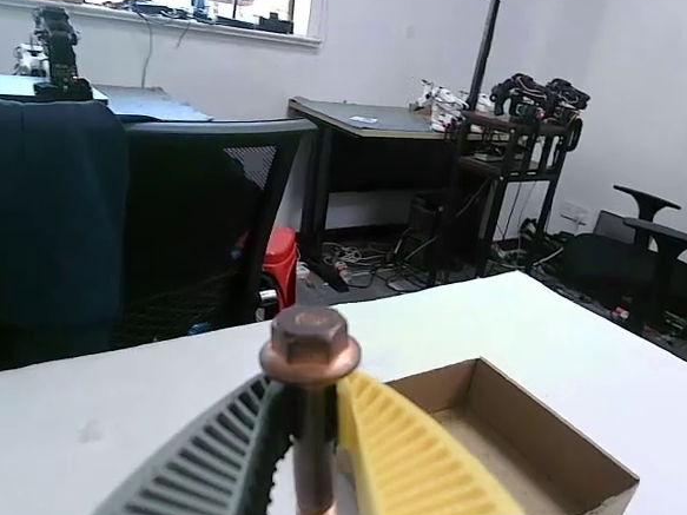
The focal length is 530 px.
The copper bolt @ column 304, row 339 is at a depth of 4.3 inches.
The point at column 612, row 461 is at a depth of 14.8 inches.
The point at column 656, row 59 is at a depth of 104.4 inches.
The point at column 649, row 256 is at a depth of 83.5 inches.
